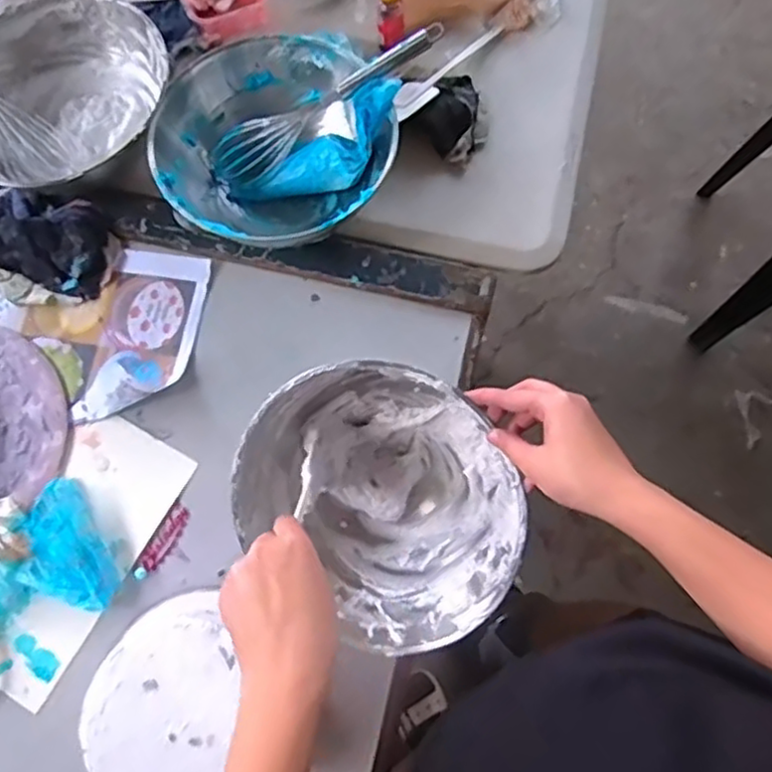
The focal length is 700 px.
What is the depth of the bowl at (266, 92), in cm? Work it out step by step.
Endpoints: (145, 141), (399, 141)
Real span ≈ 25.9 cm
Span in pixels = 399 - 145 = 254 px
Distance = focal length · real span / span in pixels = 700 · 25.9 / 254 = 71.4 cm
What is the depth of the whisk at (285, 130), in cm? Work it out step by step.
Endpoints: (217, 179), (438, 22)
Real span ≈ 27.4 cm
Span in pixels = √((438 - 217)² + (179 - 22)²) = 271 px
Distance = focal length · real span / span in pixels = 700 · 27.4 / 271 = 70.8 cm
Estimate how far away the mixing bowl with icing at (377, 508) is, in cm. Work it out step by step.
Endpoints: (229, 500), (527, 502)
Real span ≈ 25.7 cm
Span in pixels = √((527 - 229)² + (502 - 500)²) = 298 px
Distance = focal length · real span / span in pixels = 700 · 25.7 / 298 = 60.4 cm
